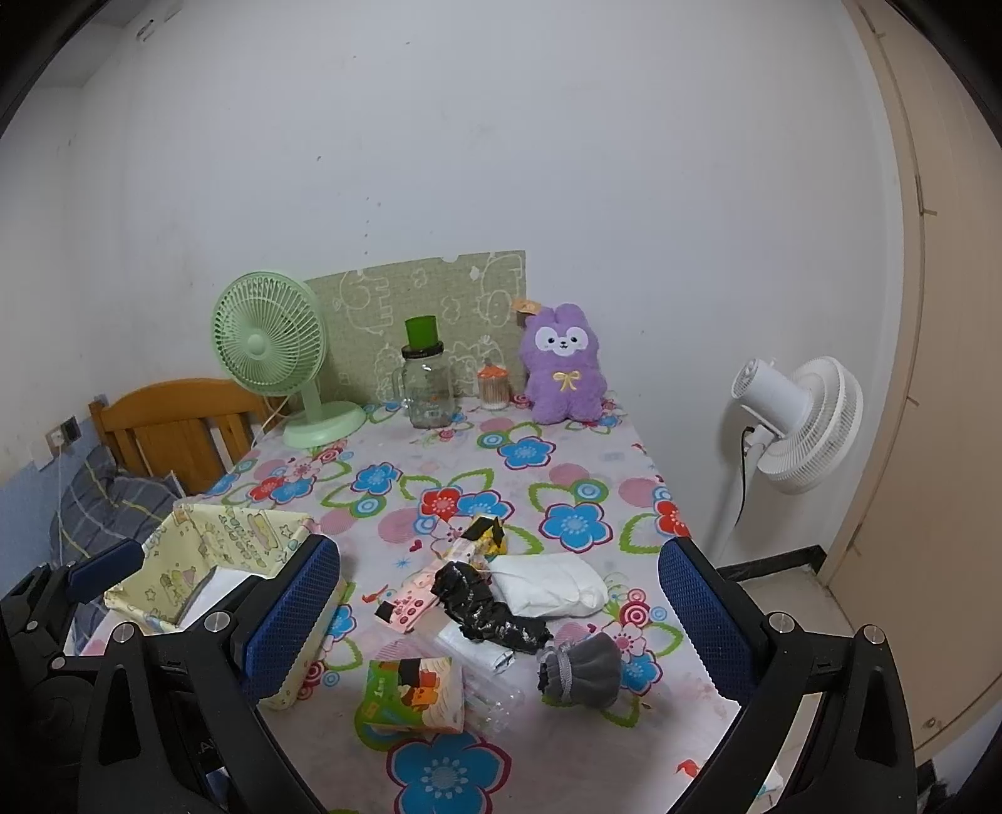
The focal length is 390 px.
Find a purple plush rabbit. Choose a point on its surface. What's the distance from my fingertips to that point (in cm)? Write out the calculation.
Where the fingertips would meet: at (500, 535), depth ≈ 12.9 cm
Purple plush rabbit: at (558, 351), depth ≈ 62.6 cm
Ahead = object depth - fingertip depth = 62.6 - 12.9 = 49.7 cm
Right of the fingertips ≈ 10.0 cm
Down from the fingertips ≈ -16.4 cm
Distance = sqrt(ahead^2 + right^2 + down^2) = sqrt(49.7^2 + 10.0^2 + (-16.4)^2) = 53.3 cm
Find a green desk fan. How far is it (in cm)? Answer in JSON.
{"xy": [269, 337], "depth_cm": 50.3}
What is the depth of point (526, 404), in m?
0.72
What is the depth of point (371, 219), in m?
0.63
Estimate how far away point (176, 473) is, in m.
0.87
